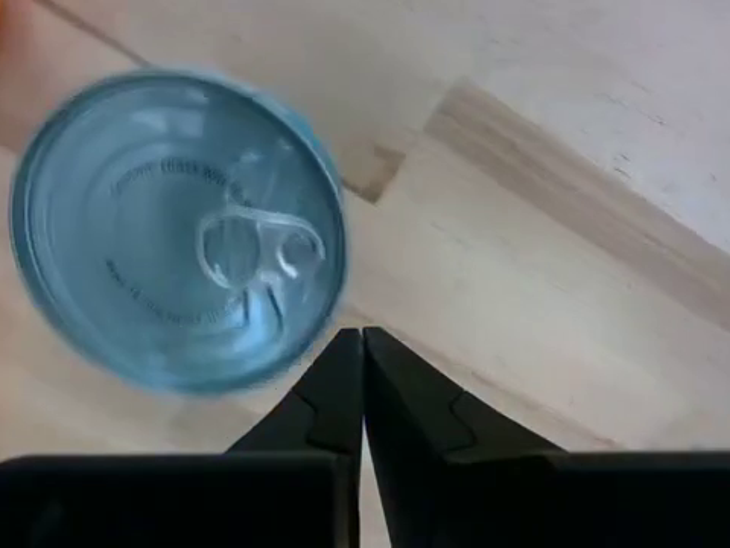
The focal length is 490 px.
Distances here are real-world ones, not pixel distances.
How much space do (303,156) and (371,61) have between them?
3.8 centimetres

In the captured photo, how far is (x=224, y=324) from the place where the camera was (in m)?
0.126

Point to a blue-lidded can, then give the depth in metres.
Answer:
(177, 229), 0.120 metres

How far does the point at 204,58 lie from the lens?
0.440 feet

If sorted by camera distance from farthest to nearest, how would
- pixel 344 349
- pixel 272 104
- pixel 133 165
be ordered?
pixel 272 104
pixel 133 165
pixel 344 349

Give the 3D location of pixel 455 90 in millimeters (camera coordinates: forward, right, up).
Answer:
(140, 25, 51)

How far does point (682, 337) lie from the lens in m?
0.171

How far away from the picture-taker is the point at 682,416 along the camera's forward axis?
182 millimetres

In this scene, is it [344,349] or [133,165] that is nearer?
[344,349]

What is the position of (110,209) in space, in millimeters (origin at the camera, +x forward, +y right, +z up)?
(118, -63, 16)

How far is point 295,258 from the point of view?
0.405 ft

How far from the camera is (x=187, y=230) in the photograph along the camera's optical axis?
4.73 inches

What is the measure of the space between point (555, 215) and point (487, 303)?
3.4cm

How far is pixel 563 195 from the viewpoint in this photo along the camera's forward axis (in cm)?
15.2

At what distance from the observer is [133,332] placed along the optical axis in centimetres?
12.4

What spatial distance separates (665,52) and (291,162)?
0.347 ft

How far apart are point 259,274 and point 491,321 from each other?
82 millimetres

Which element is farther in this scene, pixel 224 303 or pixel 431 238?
pixel 431 238
